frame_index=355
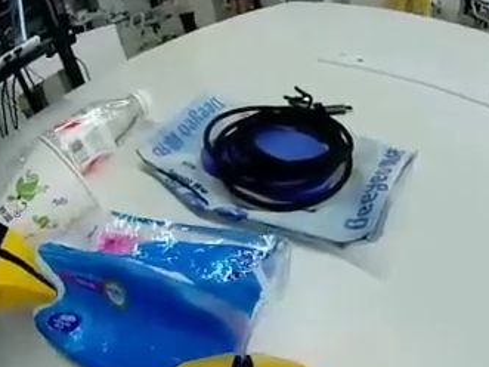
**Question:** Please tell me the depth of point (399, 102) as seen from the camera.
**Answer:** 306 millimetres

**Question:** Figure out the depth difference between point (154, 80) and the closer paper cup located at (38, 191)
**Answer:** 291 millimetres

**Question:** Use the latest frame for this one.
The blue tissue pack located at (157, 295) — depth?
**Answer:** 143 millimetres

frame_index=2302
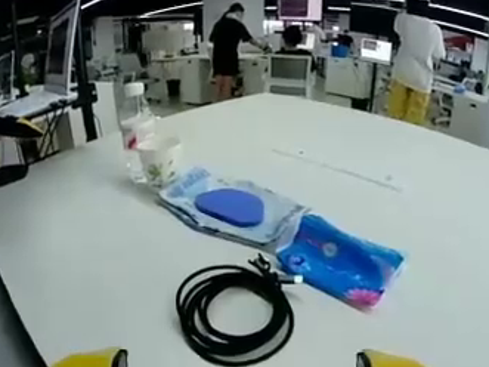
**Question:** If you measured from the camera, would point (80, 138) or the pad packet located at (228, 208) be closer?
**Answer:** the pad packet located at (228, 208)

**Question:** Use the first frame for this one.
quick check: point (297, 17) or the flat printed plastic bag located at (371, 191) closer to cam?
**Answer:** the flat printed plastic bag located at (371, 191)

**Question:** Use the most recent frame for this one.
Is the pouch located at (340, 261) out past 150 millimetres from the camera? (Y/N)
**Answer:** Y

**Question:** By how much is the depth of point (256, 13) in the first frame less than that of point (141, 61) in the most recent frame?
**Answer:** 4287 millimetres

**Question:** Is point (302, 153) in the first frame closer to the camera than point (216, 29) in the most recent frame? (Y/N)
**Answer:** Y

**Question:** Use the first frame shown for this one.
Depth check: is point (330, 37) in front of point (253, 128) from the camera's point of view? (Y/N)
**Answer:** N

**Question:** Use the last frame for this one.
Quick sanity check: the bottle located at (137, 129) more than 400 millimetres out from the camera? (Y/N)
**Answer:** Y

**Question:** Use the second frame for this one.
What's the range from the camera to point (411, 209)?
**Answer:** 471 millimetres

